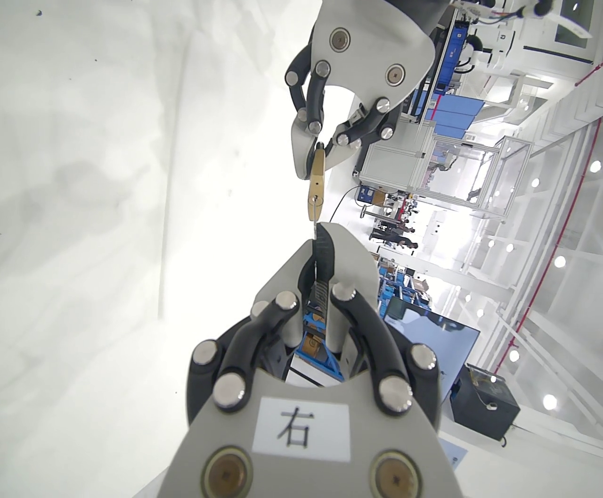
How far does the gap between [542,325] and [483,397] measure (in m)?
2.973

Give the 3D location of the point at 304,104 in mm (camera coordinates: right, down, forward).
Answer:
(-1, -95, 157)

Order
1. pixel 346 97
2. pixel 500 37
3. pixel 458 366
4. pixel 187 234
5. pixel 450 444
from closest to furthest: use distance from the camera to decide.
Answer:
1. pixel 187 234
2. pixel 346 97
3. pixel 458 366
4. pixel 450 444
5. pixel 500 37

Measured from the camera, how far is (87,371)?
189 millimetres

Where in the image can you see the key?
(313, 229)

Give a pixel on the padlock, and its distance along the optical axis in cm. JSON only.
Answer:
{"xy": [315, 178], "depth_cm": 16.3}

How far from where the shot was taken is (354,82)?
13.9 centimetres

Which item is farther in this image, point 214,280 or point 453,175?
point 453,175

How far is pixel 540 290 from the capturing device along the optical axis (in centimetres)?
442.3

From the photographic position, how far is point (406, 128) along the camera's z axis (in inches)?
117.94

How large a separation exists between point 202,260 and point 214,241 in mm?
27

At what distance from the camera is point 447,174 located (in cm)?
310.3

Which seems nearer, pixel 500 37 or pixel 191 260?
pixel 191 260

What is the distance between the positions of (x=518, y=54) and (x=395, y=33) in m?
7.359

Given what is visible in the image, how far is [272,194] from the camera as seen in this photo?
359 millimetres

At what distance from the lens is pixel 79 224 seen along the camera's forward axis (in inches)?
6.09

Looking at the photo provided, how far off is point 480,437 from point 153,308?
13.009ft

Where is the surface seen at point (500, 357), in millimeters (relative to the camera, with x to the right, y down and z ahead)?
(4215, 2612, 4632)

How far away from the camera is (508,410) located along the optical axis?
2347mm
